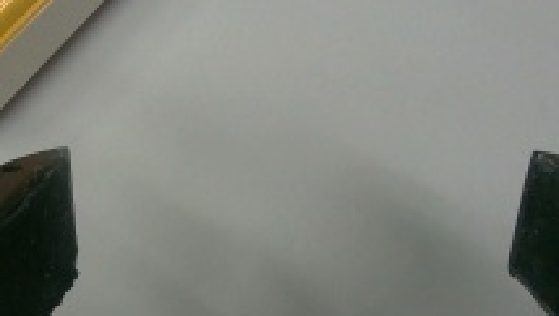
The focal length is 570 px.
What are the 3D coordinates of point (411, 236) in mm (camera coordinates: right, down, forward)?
(38, 23, 167)

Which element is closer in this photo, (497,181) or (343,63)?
(497,181)

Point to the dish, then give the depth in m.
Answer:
[50,40], 0.178 m

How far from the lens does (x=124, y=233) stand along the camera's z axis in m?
0.164

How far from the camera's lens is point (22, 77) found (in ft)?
0.568

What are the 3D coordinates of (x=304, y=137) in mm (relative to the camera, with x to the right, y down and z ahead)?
(8, -7, 182)

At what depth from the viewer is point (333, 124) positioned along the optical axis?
0.185m

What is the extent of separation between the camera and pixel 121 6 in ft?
0.681

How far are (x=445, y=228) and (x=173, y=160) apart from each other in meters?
0.084

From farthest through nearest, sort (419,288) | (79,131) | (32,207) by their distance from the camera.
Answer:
(79,131) > (419,288) > (32,207)

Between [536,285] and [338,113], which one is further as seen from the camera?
[338,113]

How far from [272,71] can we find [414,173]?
5.8cm

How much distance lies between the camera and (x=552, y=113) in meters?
0.189

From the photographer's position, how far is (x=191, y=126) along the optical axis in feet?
0.600

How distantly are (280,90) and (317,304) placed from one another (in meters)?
0.072

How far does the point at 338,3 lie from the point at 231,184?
0.083 m

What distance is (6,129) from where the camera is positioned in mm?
180

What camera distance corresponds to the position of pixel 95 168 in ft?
0.572
